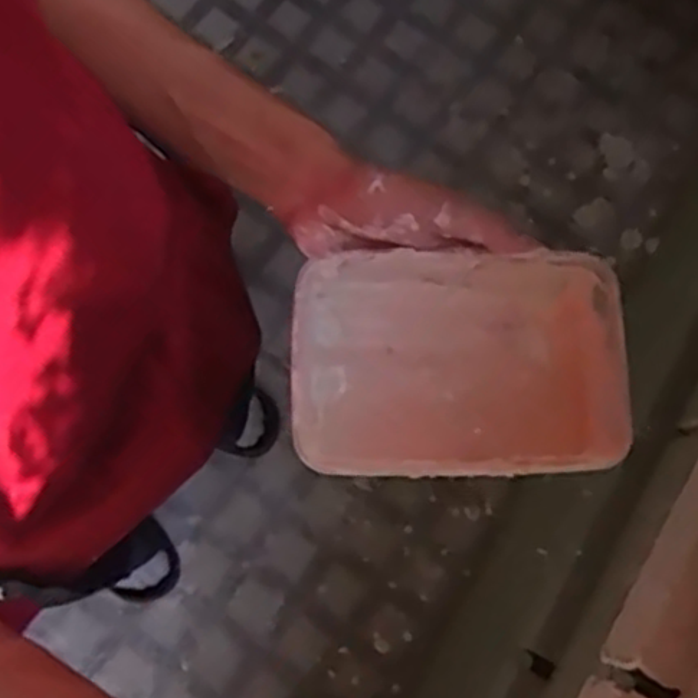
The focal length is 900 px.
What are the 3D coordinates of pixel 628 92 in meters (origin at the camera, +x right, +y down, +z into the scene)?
(0.565, -0.518, 1.818)

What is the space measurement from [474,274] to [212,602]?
1.12 metres

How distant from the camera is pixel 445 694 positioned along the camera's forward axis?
4.785 feet

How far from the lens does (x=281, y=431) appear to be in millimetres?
1534

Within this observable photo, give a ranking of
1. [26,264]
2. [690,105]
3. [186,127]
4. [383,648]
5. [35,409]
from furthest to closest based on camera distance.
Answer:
1. [690,105]
2. [383,648]
3. [186,127]
4. [35,409]
5. [26,264]

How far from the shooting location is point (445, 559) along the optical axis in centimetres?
152.6

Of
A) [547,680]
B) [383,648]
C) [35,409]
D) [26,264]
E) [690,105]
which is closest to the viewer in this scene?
[26,264]

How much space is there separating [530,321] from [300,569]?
107.1 cm

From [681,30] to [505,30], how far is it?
361 mm

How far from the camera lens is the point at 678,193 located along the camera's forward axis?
1.65 meters

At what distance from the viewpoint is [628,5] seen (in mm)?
1806

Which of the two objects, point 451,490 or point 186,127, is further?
point 451,490

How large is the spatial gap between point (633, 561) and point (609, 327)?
58.3 centimetres

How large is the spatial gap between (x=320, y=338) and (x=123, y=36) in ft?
0.62

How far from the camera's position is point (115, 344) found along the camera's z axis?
46.1 cm

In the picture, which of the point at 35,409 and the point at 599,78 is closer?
the point at 35,409

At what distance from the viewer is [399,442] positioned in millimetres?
477

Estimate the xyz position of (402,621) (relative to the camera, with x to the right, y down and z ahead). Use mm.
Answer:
(87, 444, 1491)

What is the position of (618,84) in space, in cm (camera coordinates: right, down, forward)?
(54.6, -53.8, 182.4)

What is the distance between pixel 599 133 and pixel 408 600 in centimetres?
92.5

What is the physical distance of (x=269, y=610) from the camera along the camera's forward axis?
58.45 inches

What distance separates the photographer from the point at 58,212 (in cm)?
35.5

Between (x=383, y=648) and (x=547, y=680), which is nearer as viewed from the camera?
(x=547, y=680)
